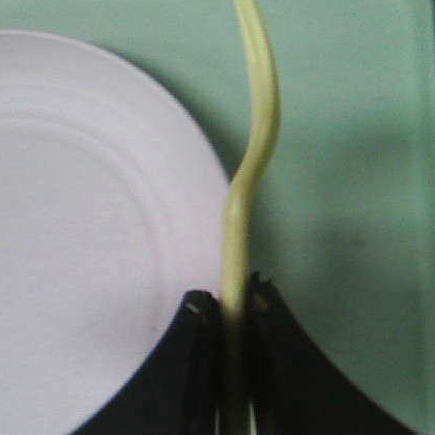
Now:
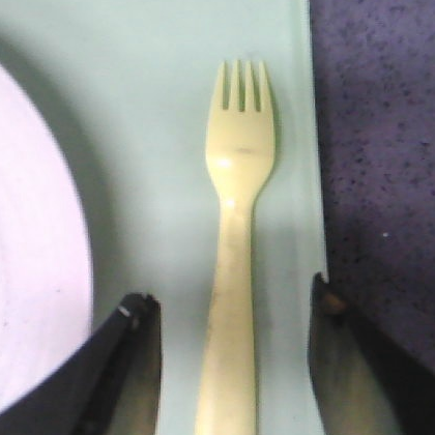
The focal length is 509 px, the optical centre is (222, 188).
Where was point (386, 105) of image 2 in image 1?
out of view
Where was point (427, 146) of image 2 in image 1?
out of view
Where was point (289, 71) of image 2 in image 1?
[414, 113]
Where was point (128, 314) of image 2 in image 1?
on the gripper
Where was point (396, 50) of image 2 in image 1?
out of view
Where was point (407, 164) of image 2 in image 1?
out of view
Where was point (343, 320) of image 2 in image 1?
on the gripper
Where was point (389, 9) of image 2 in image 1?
out of view
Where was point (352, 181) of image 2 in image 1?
out of view
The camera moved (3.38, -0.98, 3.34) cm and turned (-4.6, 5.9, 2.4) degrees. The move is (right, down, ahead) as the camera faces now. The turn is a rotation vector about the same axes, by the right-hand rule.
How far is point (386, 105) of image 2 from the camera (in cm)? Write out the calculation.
Same point in image 1: out of view, so can't triangulate
Depth by eye: about 19.9 cm
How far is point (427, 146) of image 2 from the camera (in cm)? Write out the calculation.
Same point in image 1: out of view, so can't triangulate
Depth by eye: about 19.6 cm
